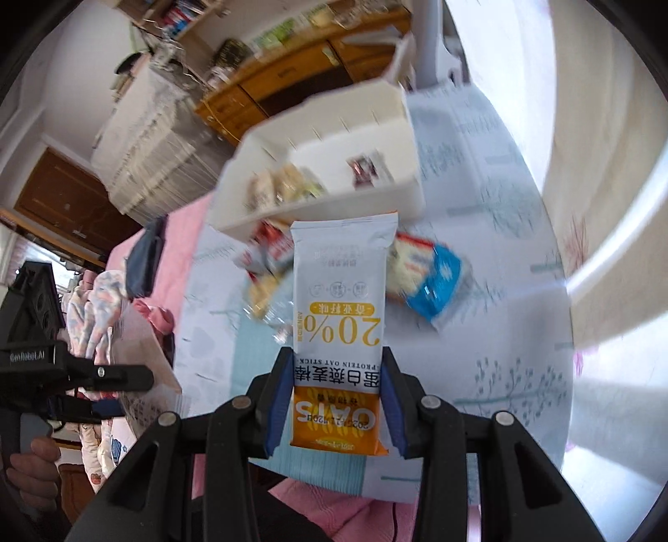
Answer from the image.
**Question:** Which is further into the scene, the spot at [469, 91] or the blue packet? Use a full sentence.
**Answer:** As for the spot at [469, 91] and the blue packet, the farther away is the spot at [469, 91].

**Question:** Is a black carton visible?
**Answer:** No

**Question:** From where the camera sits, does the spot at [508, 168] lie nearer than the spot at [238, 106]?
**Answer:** Yes

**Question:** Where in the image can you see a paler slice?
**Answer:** The camera can't see the paler slice from here.

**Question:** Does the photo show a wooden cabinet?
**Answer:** Yes

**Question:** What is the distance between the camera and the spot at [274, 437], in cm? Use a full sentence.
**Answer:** From the lens, the spot at [274, 437] is about 7.1 centimeters away.

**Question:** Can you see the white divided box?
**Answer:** Yes

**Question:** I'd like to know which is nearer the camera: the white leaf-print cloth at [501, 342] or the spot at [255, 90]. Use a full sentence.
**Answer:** Between the white leaf-print cloth at [501, 342] and the spot at [255, 90], the one that comes first in depth is the white leaf-print cloth at [501, 342].

